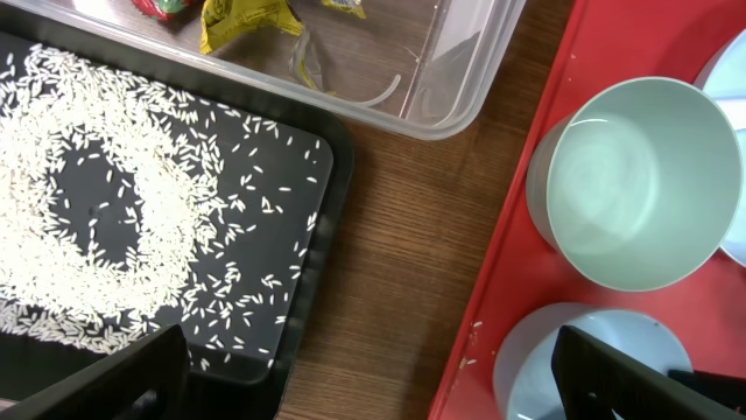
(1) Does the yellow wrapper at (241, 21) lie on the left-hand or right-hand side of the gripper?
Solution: Left.
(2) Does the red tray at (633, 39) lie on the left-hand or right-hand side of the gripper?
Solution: Right.
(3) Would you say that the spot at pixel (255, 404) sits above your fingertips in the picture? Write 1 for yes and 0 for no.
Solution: 0.
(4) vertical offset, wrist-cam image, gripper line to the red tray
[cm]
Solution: 6.6 centimetres up.
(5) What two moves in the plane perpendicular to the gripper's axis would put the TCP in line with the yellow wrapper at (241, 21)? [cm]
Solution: 6.5 centimetres left / 7.5 centimetres up.
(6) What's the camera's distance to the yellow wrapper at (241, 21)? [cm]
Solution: 18.7 centimetres.
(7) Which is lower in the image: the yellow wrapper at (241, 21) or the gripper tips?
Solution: The gripper tips.
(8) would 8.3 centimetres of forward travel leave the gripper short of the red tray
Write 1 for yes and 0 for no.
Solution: 1
